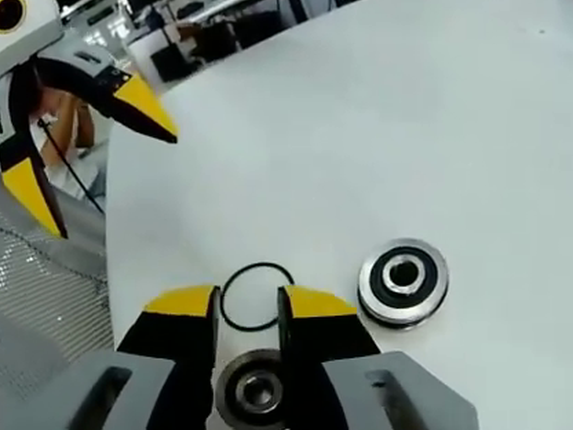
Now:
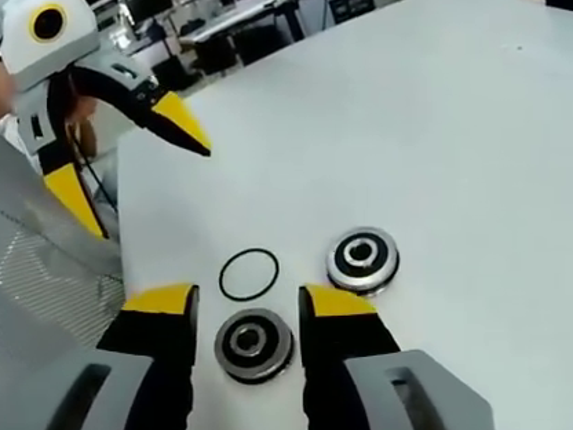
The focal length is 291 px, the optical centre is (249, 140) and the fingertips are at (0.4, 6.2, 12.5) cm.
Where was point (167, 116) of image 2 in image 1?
[130, 102]
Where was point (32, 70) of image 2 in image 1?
out of view
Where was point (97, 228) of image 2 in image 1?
[54, 226]
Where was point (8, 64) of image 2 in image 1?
out of view
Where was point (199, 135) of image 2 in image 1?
[165, 121]
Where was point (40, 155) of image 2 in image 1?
out of view
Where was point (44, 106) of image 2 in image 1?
[6, 101]
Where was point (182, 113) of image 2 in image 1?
[148, 98]
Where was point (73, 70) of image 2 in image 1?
[37, 62]
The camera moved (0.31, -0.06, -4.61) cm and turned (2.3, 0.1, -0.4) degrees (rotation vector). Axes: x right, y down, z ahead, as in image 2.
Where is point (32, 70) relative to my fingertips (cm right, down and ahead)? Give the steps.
Same point in image 1: out of view, so can't triangulate
Estimated depth ~ 16.3 cm
Right of the camera ~ -15.7 cm
Down from the camera ~ -5.1 cm
From the fingertips = (right, down, depth) - fingertips = (-15.7, -5.1, 16.3) - (0.4, 6.2, 12.5) = (-16.1, -11.3, 3.8) cm
Would closing now pinch that exact spot? no
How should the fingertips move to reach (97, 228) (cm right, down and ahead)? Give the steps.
Same point in image 1: (54, 226)
Lens distortion: too large to triangulate
Estimated depth ~ 13.6 cm
Right of the camera ~ -8.2 cm
Down from the camera ~ 4.7 cm
From the fingertips = (right, down, depth) - fingertips = (-8.2, 4.7, 13.6) - (0.4, 6.2, 12.5) = (-8.6, -1.5, 1.1) cm
Would closing now pinch that exact spot? no
